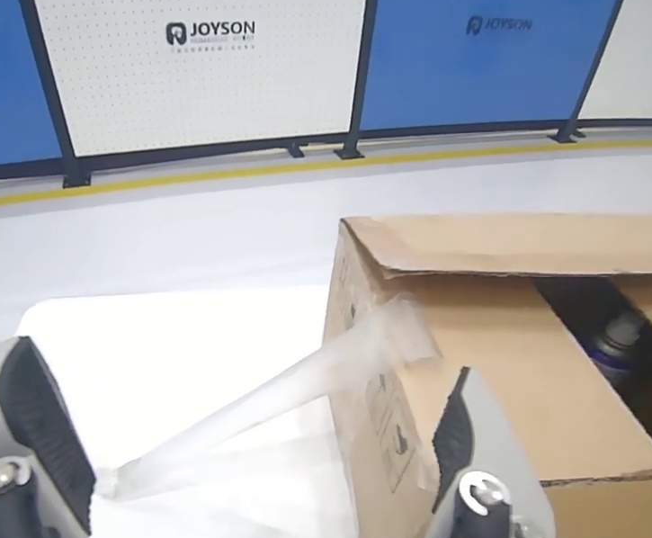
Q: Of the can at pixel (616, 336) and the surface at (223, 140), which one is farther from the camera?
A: The surface at (223, 140).
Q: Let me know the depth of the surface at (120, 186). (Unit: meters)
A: Approx. 2.08 meters.
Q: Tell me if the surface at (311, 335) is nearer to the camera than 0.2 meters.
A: No.
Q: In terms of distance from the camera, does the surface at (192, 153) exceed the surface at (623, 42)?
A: No.
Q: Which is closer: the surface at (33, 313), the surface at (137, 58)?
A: The surface at (33, 313).
